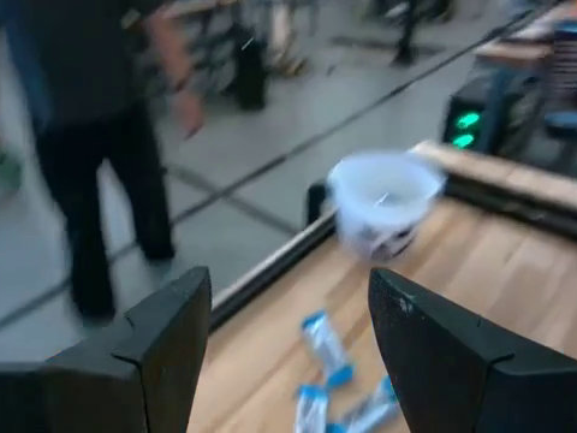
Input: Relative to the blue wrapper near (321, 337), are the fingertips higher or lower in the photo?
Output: higher
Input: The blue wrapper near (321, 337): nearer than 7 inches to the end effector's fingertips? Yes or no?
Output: no
